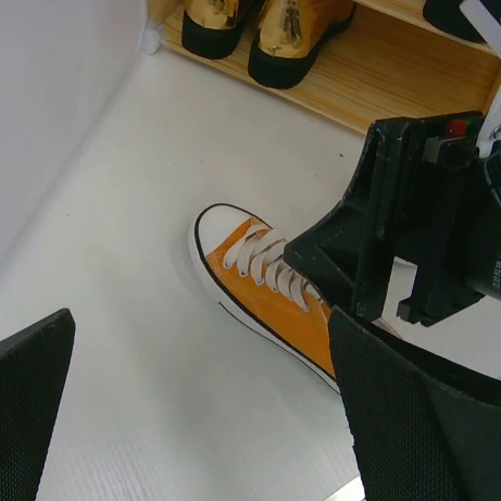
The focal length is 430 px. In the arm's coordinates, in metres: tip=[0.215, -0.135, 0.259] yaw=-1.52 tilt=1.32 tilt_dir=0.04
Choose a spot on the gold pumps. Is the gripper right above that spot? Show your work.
Gold pumps: at (267, 27)
Spot straight below the gripper: (193, 403)
Error right in the picture ≈ 0.077 m
Error up in the picture ≈ 0.378 m
Picture right, in the arm's axes = (cos(yaw), sin(yaw)) = (cos(-1.52), sin(-1.52)) = (0.051, -0.999)
Picture up, in the arm's axes = (-sin(yaw), cos(yaw)) = (0.999, 0.051)
Move = error right × picture right + error up × picture up = 0.077 × (0.051, -0.999) + 0.378 × (0.999, 0.051) = (0.382, -0.058) m
New position = tip + move = (0.215, -0.135) + (0.382, -0.058) = (0.597, -0.193) m
Distance to move = √(0.382² + (-0.058)²) = 0.386 m
Lined up (within 0.02 m)? 0.386 ≥ 0.02, so no
